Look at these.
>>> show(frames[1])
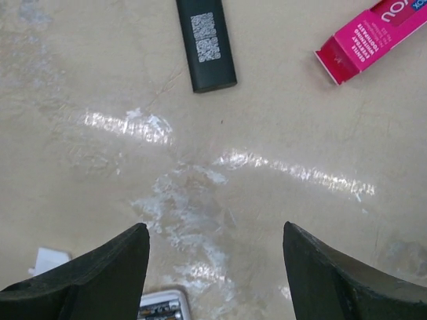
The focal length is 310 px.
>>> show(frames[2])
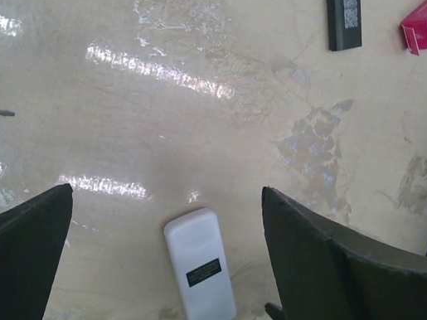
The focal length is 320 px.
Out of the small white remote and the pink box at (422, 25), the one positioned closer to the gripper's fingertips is the small white remote.
